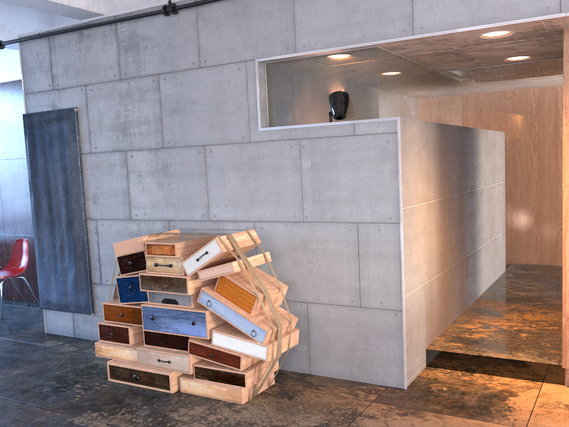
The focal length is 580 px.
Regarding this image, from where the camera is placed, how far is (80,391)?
4.92 m

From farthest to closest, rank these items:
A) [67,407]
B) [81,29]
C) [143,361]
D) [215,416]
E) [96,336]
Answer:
[96,336] → [81,29] → [143,361] → [67,407] → [215,416]

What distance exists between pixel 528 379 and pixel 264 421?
2172 mm

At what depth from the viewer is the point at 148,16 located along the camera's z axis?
215 inches

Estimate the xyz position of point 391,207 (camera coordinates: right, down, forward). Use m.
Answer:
(0.83, -0.05, 4.49)

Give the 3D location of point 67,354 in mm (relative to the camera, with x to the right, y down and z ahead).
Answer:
(-2206, 1436, 5965)

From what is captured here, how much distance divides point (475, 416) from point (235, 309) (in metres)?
1.91

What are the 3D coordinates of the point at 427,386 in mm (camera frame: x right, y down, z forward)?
(1150, 1390, 4600)

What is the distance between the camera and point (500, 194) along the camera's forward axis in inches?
309

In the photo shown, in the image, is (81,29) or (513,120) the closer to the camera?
(81,29)

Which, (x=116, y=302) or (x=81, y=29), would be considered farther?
(x=81, y=29)

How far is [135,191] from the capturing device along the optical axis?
19.3 ft

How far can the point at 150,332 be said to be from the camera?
4987mm

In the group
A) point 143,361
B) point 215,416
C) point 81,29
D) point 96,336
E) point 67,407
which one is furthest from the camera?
point 96,336

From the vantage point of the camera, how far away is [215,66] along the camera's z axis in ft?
17.1

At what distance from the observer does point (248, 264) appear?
4482 mm

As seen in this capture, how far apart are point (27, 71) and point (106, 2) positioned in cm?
121

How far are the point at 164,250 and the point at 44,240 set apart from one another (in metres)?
2.59

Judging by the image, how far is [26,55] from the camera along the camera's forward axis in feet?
21.4

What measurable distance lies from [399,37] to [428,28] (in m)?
0.23

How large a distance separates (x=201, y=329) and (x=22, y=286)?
512 cm

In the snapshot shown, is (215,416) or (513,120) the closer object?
(215,416)

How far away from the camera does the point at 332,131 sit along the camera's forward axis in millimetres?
4684
